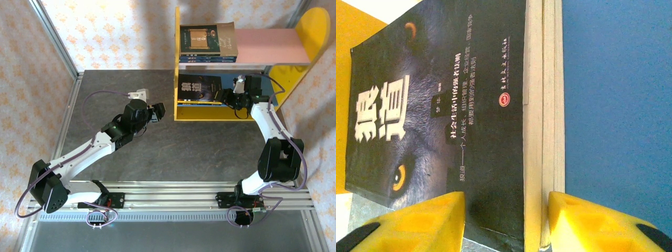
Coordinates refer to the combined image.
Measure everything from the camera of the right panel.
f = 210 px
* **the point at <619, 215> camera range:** 6.9 centimeters
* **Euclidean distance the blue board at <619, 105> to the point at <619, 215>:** 5.7 centimeters
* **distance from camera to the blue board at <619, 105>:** 10.4 centimeters
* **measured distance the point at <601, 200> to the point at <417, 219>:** 8.4 centimeters
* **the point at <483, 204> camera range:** 9.4 centimeters
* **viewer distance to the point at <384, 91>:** 16.5 centimeters
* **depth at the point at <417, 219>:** 7.1 centimeters
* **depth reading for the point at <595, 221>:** 7.1 centimeters
